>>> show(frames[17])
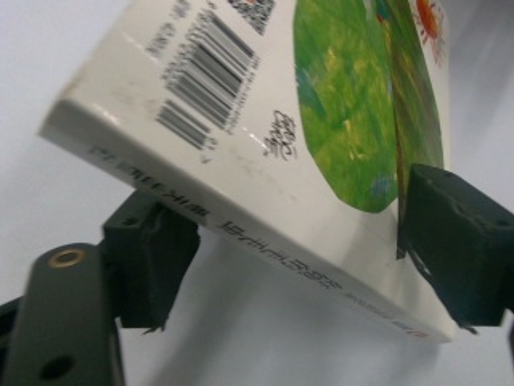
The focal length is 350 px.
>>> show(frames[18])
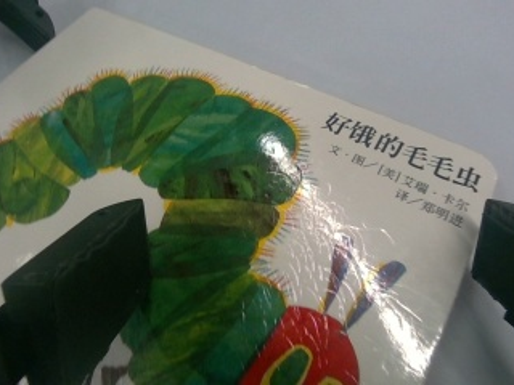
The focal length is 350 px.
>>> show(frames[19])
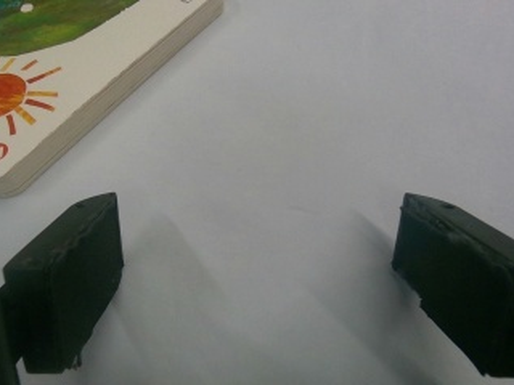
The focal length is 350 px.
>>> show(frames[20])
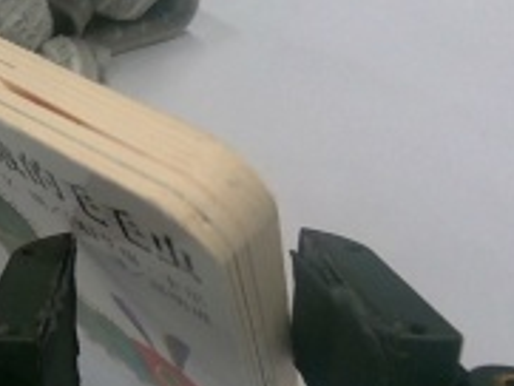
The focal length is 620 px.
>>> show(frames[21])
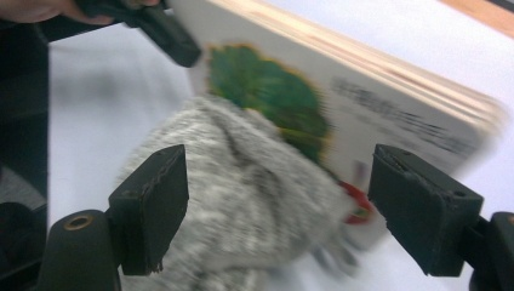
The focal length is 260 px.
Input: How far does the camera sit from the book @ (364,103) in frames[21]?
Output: By my estimate, the book @ (364,103) in frames[21] is 108 mm from the camera.
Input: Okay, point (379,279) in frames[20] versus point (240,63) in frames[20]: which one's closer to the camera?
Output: Looking at point (379,279) in frames[20] and point (240,63) in frames[20], what sits nearer the lens is point (379,279) in frames[20].
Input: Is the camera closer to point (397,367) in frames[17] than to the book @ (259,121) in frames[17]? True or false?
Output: False.
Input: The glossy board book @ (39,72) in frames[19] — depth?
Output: The estimated depth of the glossy board book @ (39,72) in frames[19] from the camera is 122 mm.
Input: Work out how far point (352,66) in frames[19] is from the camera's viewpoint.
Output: The depth at point (352,66) in frames[19] is 148 mm.
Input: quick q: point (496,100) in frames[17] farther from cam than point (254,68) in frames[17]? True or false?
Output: True.
